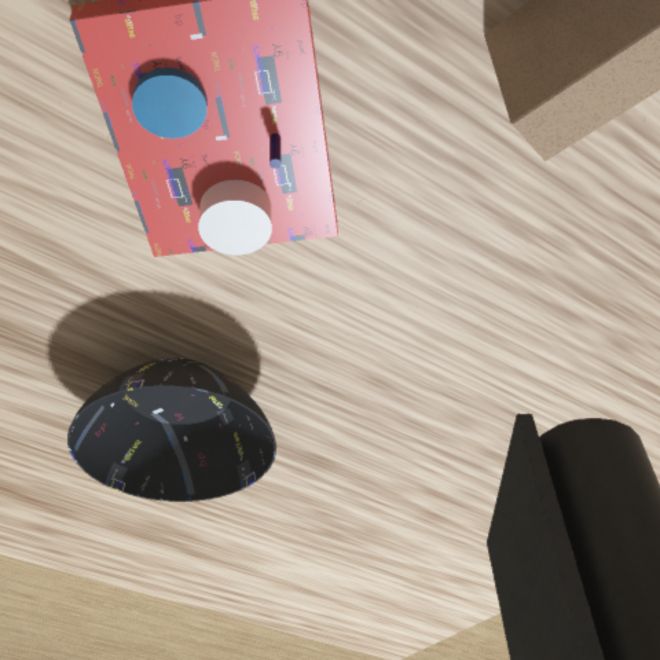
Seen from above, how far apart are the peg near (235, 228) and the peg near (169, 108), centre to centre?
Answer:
7.6 centimetres
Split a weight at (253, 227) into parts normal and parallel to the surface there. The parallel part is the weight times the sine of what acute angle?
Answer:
0 degrees
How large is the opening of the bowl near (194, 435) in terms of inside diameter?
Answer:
14.0 centimetres
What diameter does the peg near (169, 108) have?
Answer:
3.6 centimetres
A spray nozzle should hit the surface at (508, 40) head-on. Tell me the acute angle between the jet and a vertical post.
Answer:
90 degrees
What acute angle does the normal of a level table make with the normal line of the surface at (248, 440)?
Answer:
54 degrees
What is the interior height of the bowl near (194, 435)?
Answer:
4.7 centimetres
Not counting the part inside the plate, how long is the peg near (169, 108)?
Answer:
0.7 centimetres
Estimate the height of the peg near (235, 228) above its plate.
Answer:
1.7 centimetres
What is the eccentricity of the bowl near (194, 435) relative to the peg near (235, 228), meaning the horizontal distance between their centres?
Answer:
19.1 centimetres
